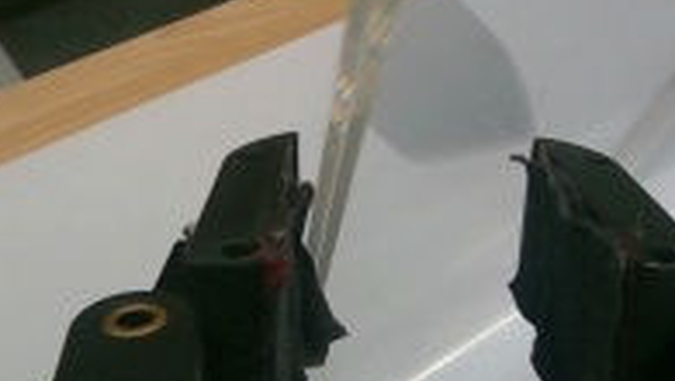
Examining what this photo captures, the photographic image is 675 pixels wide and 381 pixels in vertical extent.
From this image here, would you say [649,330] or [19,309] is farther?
[19,309]

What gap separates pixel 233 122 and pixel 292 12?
0.13 meters

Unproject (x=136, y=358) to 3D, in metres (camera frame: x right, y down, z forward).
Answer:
(-0.018, 0.015, 0.066)

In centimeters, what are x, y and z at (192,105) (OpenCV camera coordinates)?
(-6.1, -3.6, 31.6)

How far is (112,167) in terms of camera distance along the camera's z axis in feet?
0.94

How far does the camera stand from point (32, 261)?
25.4 centimetres

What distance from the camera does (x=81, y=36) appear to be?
159.8 centimetres

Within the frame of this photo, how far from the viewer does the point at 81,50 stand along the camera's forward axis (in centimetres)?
155.4

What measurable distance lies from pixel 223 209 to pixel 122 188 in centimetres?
20.2

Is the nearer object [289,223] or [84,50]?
[289,223]

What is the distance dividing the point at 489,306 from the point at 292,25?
0.22 meters

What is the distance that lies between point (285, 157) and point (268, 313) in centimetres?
2.9

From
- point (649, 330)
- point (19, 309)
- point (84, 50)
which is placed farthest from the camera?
point (84, 50)

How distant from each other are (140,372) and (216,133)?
241mm

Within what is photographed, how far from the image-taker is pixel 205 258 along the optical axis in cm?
7.6

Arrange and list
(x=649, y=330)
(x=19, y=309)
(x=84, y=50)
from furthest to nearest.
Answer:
(x=84, y=50)
(x=19, y=309)
(x=649, y=330)

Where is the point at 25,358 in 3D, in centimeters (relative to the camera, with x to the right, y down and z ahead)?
(-9.3, 5.0, 22.5)

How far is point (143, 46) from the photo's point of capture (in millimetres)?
390

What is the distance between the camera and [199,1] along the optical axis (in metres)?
1.69

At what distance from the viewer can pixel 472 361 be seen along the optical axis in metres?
0.22

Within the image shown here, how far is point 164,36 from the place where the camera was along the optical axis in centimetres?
39.7
